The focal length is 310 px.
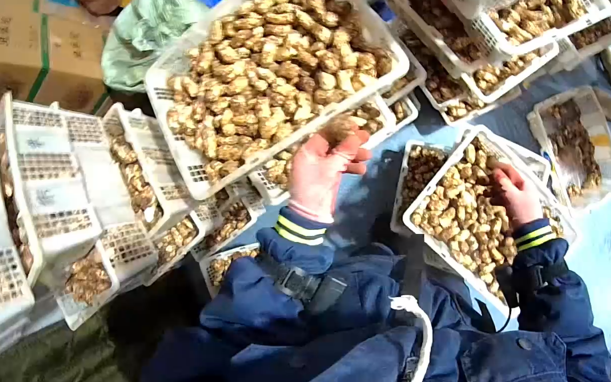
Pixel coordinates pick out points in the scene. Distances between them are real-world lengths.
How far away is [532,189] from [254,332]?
43.3 cm

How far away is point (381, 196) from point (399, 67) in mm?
848

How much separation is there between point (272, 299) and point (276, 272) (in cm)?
3.3

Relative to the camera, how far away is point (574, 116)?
93.4 cm

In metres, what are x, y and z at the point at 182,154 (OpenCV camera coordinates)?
(-0.259, -0.081, 0.614)

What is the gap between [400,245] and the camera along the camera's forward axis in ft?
4.28

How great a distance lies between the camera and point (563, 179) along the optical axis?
0.99m

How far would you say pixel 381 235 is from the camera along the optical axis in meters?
1.32

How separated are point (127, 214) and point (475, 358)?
0.67m

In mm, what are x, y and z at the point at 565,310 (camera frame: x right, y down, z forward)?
(345, 148, 276)

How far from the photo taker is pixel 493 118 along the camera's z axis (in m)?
1.05

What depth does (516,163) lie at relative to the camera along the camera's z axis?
718mm

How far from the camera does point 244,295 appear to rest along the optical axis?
32.7cm

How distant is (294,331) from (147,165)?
0.55 metres

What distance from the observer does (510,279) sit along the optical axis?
1.220 feet

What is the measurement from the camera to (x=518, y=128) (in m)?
1.07

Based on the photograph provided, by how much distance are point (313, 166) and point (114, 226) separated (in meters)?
0.46

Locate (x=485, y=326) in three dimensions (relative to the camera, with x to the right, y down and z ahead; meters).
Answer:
(0.304, 0.224, 0.421)
